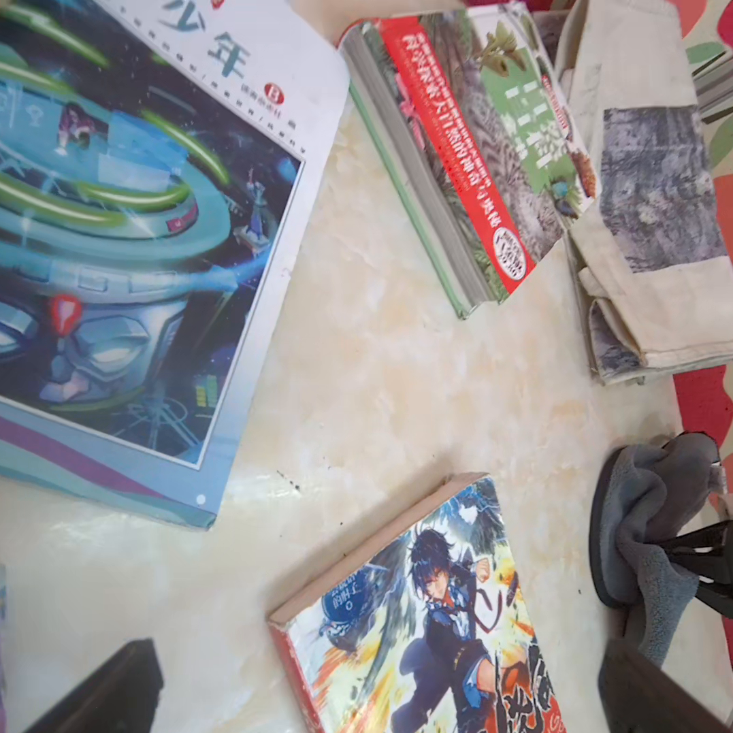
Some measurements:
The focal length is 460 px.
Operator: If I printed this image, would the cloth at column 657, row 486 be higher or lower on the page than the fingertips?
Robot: Higher.
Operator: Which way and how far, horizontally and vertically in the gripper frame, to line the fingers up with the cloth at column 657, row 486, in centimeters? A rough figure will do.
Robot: 25 centimeters to the right / 16 centimeters down.
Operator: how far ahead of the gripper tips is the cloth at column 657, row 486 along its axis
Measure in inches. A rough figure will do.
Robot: Roughly 11 inches.
